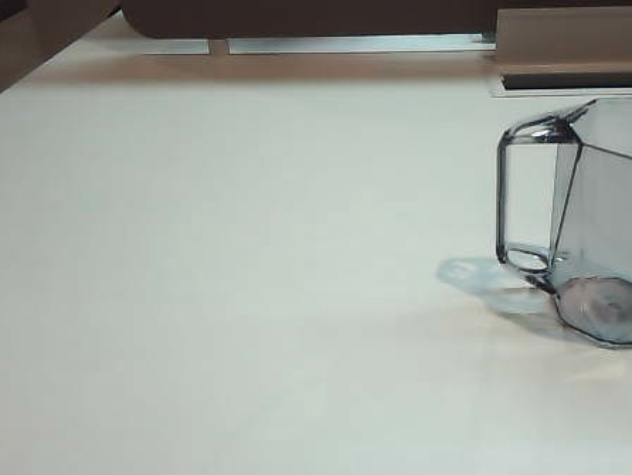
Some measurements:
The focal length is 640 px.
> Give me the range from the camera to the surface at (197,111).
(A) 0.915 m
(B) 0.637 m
(B) 0.637 m
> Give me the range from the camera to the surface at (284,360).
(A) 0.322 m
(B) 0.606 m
(A) 0.322 m
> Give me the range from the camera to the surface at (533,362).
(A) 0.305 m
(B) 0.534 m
(A) 0.305 m
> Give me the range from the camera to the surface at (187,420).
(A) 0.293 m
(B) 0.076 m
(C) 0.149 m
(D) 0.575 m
(A) 0.293 m
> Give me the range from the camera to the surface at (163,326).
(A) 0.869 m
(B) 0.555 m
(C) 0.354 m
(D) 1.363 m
(C) 0.354 m
